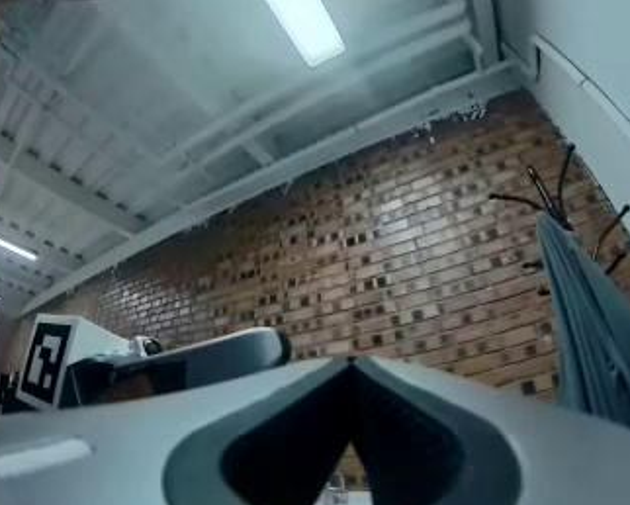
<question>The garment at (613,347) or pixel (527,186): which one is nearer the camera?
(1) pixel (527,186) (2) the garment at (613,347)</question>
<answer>2</answer>
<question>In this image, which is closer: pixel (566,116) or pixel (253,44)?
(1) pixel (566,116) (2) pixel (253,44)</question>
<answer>1</answer>
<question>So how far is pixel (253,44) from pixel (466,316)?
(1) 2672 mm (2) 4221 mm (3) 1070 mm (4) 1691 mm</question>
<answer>4</answer>
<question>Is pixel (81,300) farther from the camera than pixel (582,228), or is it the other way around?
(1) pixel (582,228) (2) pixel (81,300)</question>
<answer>2</answer>
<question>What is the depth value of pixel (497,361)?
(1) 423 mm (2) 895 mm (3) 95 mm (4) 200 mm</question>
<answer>2</answer>
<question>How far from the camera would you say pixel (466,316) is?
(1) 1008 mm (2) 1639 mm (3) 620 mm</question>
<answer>1</answer>
